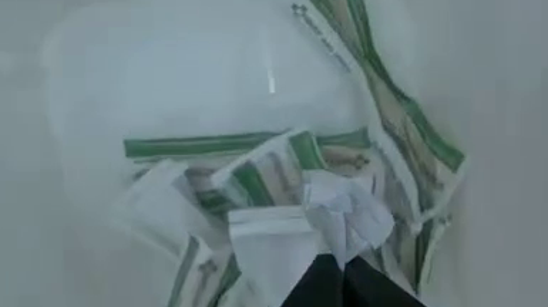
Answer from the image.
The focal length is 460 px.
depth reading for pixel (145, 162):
0.154 m.
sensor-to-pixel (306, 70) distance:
0.155 m.
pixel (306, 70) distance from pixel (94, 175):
0.079 m.
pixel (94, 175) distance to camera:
0.157 m.
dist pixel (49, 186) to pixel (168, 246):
0.046 m.
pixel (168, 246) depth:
0.150 m.
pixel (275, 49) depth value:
0.155 m.
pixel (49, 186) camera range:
0.158 m.
